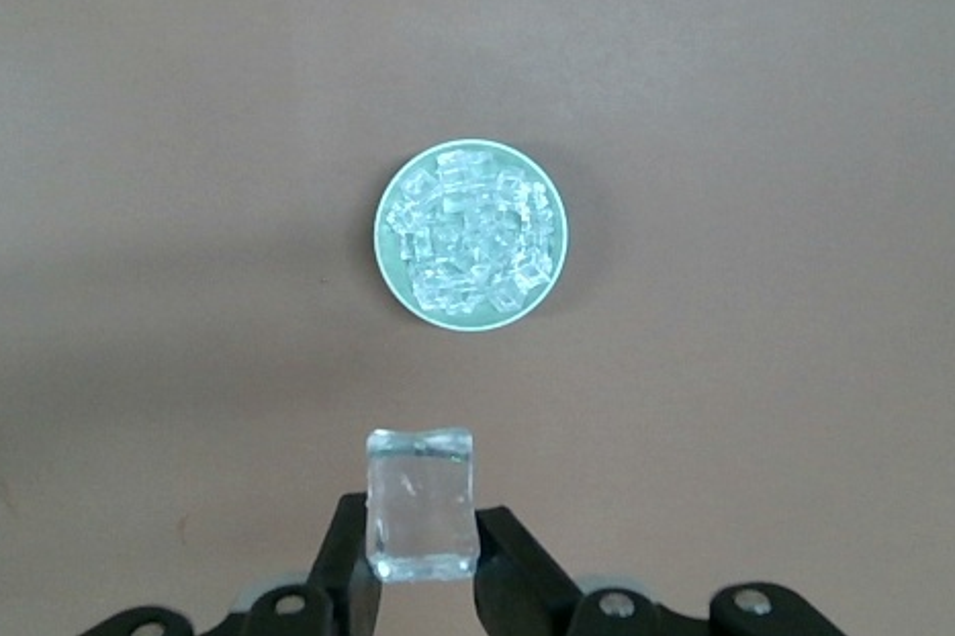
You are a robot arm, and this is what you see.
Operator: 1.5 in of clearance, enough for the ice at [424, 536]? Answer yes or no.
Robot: yes
